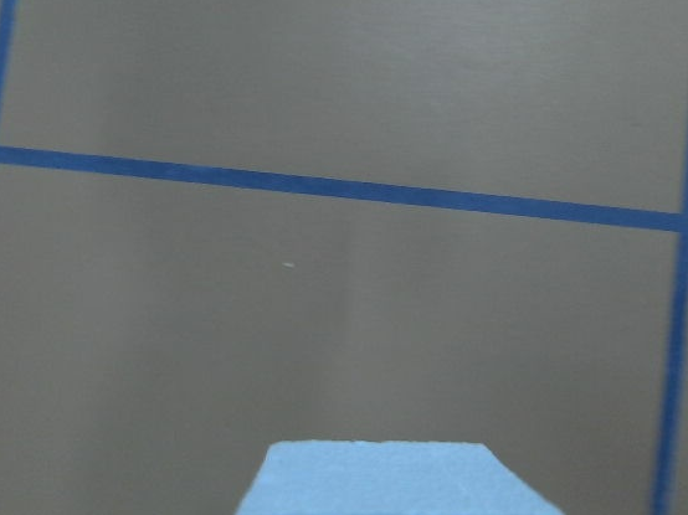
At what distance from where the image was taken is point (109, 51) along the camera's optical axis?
0.321 m

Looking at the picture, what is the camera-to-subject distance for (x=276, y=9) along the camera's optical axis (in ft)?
1.056

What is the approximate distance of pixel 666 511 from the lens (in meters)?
0.310

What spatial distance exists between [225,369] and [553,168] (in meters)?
0.211

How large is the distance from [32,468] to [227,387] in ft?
0.374

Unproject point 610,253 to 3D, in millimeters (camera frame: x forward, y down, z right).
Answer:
(316, -2, 145)

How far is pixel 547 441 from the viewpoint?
31.1 centimetres

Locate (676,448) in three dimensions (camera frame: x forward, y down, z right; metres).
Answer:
(0.311, 0.102, 0.177)

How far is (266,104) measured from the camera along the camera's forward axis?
0.319m

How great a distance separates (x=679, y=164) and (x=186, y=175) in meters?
0.273

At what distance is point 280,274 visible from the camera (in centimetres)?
31.5

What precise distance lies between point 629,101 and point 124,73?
28.4cm

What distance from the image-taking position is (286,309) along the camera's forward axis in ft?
1.031

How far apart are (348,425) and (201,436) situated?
0.260 ft

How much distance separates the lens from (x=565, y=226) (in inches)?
12.45

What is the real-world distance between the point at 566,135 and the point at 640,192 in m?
0.051

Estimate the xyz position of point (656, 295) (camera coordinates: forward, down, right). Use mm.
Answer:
(315, 21, 169)

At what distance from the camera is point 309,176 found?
0.318 meters
